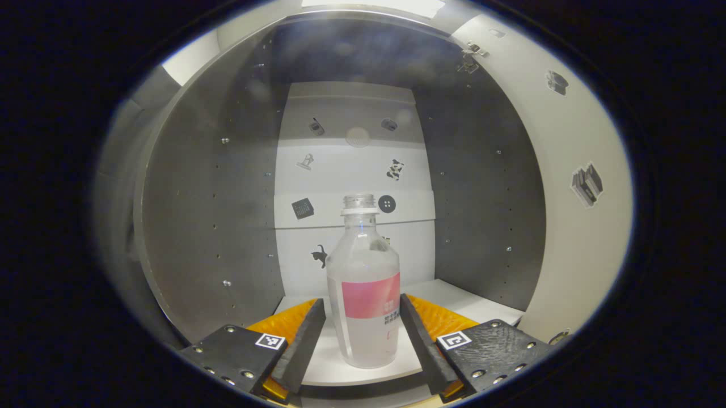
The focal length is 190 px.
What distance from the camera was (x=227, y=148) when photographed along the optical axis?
149mm

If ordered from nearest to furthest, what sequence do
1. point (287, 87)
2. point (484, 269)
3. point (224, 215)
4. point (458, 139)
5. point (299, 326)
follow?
point (299, 326) < point (224, 215) < point (484, 269) < point (458, 139) < point (287, 87)

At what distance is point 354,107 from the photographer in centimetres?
41.7

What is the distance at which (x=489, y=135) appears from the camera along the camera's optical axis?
0.223 metres

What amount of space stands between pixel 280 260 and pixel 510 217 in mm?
423

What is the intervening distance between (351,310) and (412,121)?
19.86 inches

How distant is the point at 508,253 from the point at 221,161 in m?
0.391

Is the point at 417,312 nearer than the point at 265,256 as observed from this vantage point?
Yes

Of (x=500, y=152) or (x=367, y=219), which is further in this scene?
(x=500, y=152)

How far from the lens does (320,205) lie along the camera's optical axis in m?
0.362

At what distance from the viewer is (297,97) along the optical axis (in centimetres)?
39.2

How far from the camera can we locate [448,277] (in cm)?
33.9

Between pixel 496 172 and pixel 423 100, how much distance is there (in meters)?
0.324

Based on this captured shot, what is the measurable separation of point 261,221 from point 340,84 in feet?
1.570

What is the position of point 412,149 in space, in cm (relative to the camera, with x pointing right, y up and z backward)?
(12.8, 16.2, -42.3)

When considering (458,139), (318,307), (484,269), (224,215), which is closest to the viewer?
(318,307)

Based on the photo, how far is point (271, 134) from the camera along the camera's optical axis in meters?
0.307

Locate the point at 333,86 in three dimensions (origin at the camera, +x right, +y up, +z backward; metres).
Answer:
(-0.081, 0.397, -0.417)

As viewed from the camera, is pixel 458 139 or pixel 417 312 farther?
pixel 458 139

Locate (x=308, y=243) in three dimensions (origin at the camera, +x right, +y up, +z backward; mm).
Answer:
(-107, -86, -348)

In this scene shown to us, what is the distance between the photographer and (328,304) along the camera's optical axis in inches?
11.88

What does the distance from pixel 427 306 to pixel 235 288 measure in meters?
0.195

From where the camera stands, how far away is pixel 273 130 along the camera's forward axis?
0.312 metres
